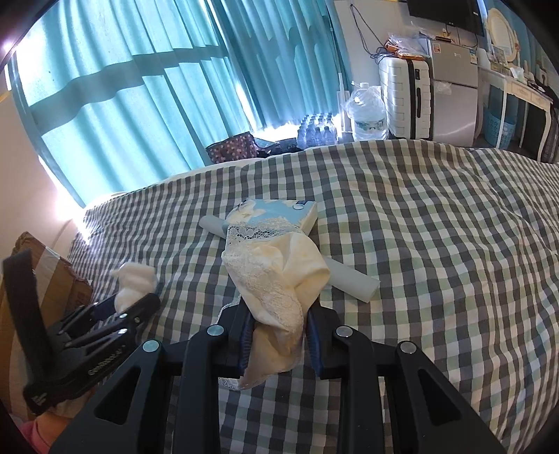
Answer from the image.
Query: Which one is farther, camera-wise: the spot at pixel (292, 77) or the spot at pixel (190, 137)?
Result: It would be the spot at pixel (292, 77).
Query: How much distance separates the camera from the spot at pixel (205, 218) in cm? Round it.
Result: The camera is 24 centimeters from the spot at pixel (205, 218).
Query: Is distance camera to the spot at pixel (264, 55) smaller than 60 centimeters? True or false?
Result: False.
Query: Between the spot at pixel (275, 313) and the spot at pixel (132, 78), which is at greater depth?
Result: The spot at pixel (132, 78) sits farther back.
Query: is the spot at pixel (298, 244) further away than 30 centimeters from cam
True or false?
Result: False.
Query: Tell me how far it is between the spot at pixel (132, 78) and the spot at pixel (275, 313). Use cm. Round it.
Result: Just about 110 centimeters.
